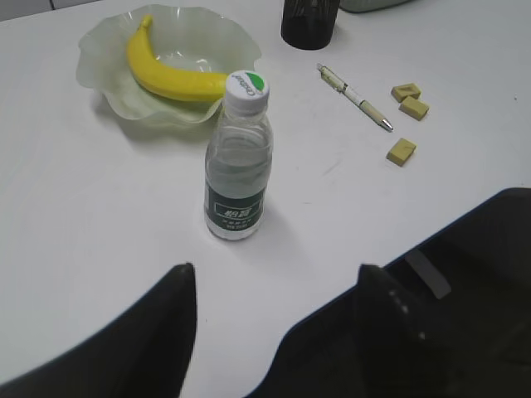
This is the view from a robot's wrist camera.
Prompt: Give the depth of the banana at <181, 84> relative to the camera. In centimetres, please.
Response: 46.6 cm

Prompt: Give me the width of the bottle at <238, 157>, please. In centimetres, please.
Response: 4.9 cm

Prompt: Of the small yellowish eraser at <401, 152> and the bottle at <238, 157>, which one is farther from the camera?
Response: The small yellowish eraser

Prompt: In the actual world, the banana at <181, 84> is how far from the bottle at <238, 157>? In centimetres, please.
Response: 20.5 cm

